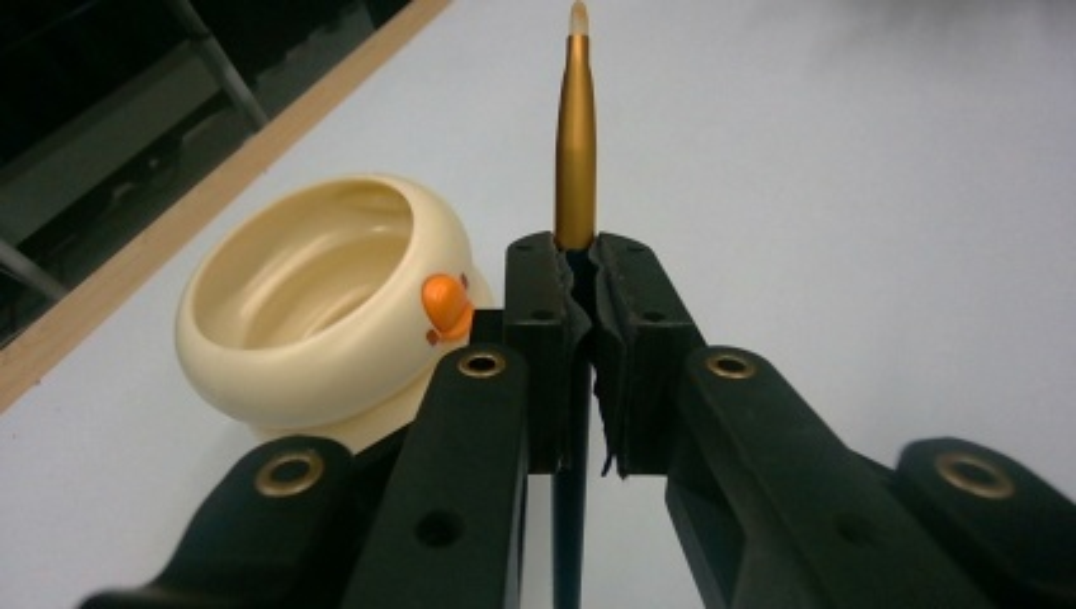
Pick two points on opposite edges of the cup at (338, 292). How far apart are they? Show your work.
Real size ≈ 9.5 cm
Opposite edges: (247, 424), (415, 183)
Size in pixels = √((415 − 247)² + (424 − 183)²) = 294 px
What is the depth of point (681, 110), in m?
0.36
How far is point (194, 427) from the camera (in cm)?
27.6
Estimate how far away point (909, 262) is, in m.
0.24
